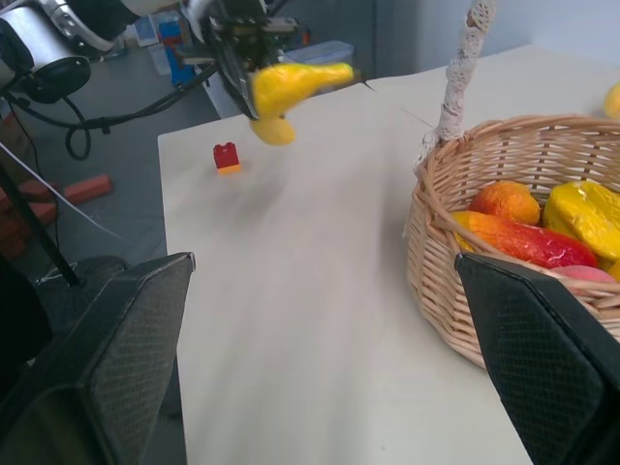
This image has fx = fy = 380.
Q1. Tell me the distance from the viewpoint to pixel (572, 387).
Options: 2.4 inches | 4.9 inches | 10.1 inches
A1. 2.4 inches

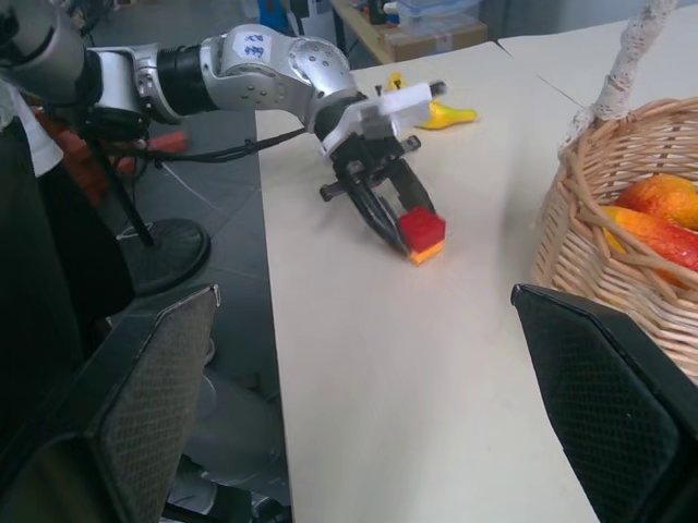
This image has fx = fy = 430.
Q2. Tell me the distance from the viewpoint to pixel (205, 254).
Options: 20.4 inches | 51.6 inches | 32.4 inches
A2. 51.6 inches

